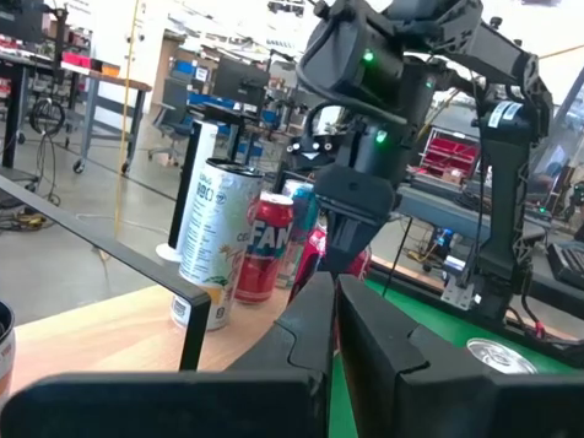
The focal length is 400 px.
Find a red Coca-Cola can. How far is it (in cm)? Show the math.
Pixel: (266, 248)
Opposite edges: (252, 302), (280, 195)
Apparent size = sqrt((280 - 252)^2 + (302 - 195)^2) = 111 px
Actual size: about 12.4 cm
Distance from the camera = focal length * actual size / apparent size = 400 * 12.4 / 111 = 44.7 cm
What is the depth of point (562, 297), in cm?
78.7
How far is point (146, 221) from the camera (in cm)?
297.1
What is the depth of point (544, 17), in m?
3.122
